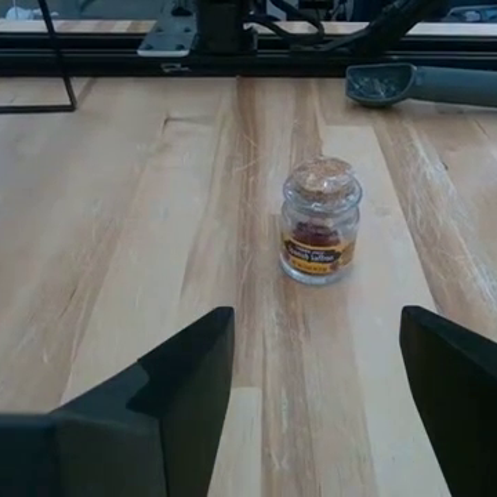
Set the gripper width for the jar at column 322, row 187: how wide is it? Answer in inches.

1.5 in.

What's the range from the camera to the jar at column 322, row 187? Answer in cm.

21.5 cm.

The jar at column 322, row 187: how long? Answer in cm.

6.7 cm.

